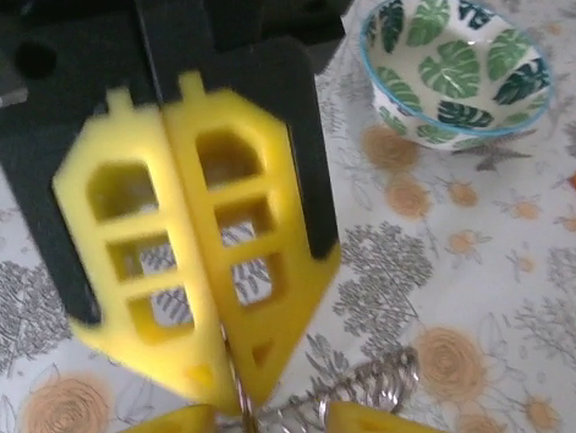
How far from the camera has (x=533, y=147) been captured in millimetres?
354

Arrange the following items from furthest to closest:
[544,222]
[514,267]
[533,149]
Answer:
[533,149] → [544,222] → [514,267]

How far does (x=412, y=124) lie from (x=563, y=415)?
7.03 inches

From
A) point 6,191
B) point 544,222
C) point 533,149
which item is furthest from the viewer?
point 533,149

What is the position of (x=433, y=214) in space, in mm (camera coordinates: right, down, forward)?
(92, -1, 307)

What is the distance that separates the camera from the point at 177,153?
0.258ft

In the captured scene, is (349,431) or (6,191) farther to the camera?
(6,191)

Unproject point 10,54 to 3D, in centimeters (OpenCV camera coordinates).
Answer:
(-4.7, -2.7, 7.9)

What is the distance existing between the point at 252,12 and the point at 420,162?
10.50 inches

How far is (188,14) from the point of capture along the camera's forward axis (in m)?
0.08

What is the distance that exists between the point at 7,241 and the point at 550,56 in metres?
0.43

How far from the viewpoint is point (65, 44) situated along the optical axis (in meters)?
0.08

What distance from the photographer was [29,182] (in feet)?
0.24

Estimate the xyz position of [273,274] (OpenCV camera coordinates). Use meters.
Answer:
(-0.003, 0.012, 0.095)

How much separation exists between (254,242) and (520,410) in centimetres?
22.9

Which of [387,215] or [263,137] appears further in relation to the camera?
[387,215]

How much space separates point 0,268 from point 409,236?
0.758 feet

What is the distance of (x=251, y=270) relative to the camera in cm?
26.5

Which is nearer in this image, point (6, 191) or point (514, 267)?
point (6, 191)

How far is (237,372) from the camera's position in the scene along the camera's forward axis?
0.09m

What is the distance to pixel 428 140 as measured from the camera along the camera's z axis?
29.7 cm

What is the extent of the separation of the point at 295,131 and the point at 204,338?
0.04 metres

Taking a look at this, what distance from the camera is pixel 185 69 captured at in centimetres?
7.7
